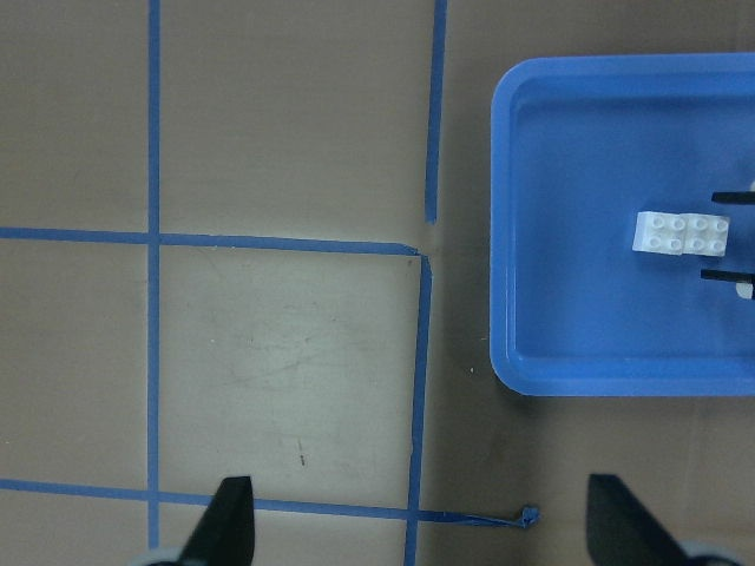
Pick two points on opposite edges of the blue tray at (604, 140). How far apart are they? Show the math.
True size ≈ 26.4 cm
Opposite edges: (622, 57), (622, 395)
Apparent size = 395 - 57 = 338 px
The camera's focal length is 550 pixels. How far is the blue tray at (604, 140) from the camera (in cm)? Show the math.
Depth = focal length * true size / apparent size = 550 * 26.4 / 338 = 43.0 cm
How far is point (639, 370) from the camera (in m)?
0.46
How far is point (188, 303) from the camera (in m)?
0.49
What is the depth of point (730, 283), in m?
0.46
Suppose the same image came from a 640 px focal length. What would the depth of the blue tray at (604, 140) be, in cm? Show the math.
Depth = focal length * true size / apparent size = 640 * 26.4 / 338 = 50.0 cm
